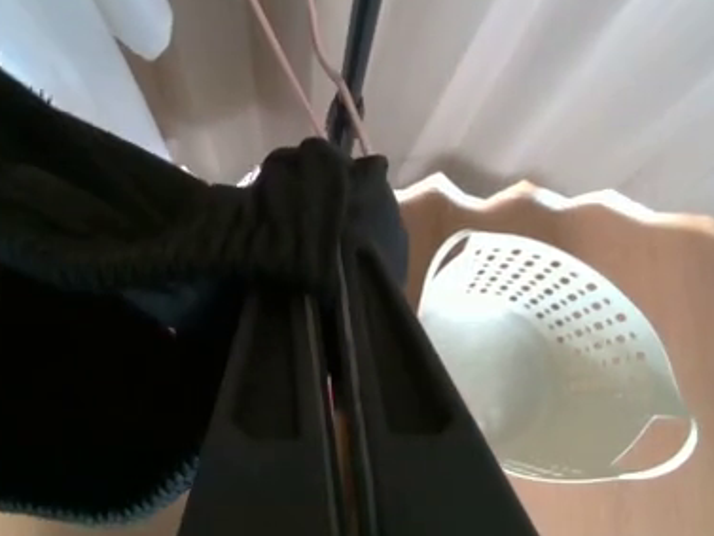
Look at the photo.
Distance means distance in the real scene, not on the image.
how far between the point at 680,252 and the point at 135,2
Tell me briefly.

Just about 1.297 m.

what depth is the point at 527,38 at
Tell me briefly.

Around 0.928 m.

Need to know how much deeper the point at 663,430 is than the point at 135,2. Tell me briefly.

by 0.482 m

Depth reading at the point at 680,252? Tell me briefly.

1.480 m.

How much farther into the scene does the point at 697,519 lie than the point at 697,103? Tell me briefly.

Something like 0.192 m.

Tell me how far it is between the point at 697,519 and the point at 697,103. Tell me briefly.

Roughly 0.787 m in a straight line.

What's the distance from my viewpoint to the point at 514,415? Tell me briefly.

The camera is 1.290 m from the point at 514,415.

